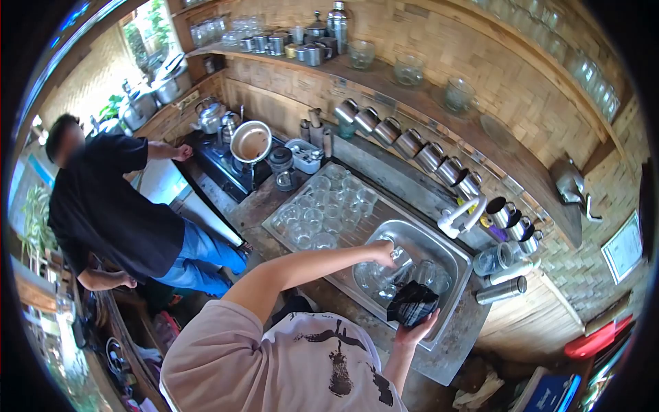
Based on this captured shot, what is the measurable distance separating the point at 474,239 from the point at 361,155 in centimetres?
56.7

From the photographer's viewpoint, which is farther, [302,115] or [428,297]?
[302,115]

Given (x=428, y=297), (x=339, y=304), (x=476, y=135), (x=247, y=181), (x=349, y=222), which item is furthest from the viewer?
(x=247, y=181)

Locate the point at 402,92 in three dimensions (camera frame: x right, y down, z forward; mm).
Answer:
(182, -310, 463)

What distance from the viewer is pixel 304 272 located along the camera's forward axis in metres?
0.42

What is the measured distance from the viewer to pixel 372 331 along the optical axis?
1.928ft

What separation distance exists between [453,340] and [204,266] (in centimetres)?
137.7

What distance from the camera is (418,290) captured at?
1.670 feet

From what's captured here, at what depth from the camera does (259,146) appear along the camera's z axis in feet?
3.13

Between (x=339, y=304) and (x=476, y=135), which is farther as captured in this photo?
(x=339, y=304)

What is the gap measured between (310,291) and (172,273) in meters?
0.66

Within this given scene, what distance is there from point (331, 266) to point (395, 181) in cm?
48.2

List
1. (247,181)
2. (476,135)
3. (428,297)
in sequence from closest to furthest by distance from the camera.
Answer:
(476,135)
(428,297)
(247,181)

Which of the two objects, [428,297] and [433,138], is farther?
[433,138]

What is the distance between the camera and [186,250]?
0.75 metres

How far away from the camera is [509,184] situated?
37.3 centimetres

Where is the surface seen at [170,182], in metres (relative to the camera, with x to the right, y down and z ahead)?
(-0.867, -0.157, 0.876)

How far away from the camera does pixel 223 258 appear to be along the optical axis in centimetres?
115.6

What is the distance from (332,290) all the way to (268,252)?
0.26 m

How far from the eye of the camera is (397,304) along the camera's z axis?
1.643 feet

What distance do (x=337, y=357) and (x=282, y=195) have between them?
2.131 ft

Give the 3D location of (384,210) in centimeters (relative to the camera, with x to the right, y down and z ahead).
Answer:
(20.9, -0.6, 84.9)

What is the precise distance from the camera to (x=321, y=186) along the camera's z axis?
837 mm
